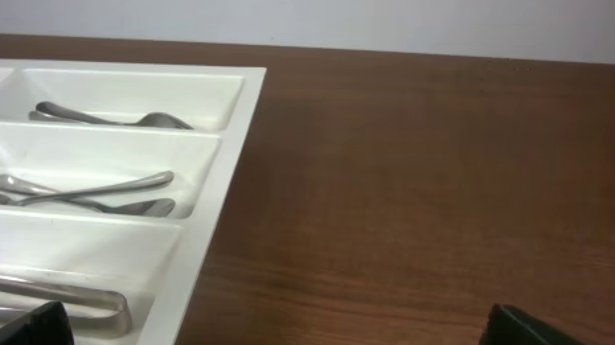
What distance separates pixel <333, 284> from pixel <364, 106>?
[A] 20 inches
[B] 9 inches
B

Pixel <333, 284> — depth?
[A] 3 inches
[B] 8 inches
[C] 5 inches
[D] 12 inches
D

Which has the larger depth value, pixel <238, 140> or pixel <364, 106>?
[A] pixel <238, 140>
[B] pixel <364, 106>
B

